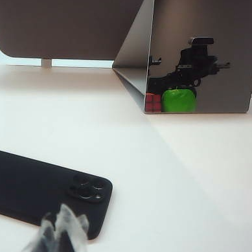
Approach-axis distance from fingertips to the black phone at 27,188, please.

Roughly 168 millimetres.

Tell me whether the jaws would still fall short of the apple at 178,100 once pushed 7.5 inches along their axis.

Yes.

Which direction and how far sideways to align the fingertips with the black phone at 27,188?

Just about 51 millimetres to the left.

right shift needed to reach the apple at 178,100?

Yes.

